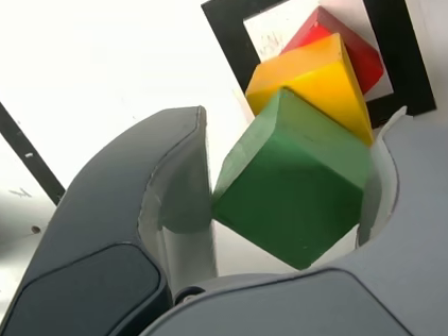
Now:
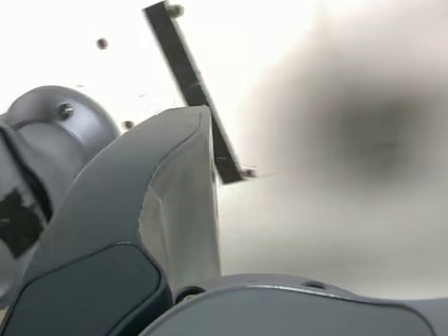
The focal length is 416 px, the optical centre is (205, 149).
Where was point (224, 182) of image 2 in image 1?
hidden
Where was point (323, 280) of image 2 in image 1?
hidden
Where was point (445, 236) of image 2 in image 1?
[284, 269]
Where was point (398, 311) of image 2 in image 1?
on the gripper
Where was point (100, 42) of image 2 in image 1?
out of view
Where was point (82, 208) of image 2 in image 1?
on the gripper
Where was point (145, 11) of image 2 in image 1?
out of view
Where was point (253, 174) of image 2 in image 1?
hidden
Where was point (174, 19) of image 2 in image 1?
out of view
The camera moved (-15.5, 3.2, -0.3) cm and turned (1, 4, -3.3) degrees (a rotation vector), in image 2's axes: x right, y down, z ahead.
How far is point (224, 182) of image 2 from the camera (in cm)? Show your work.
Same point in image 1: hidden, so can't triangulate
Depth ≈ 34.1 cm
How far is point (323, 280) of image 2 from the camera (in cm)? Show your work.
Same point in image 1: hidden, so can't triangulate
Depth ≈ 36.9 cm
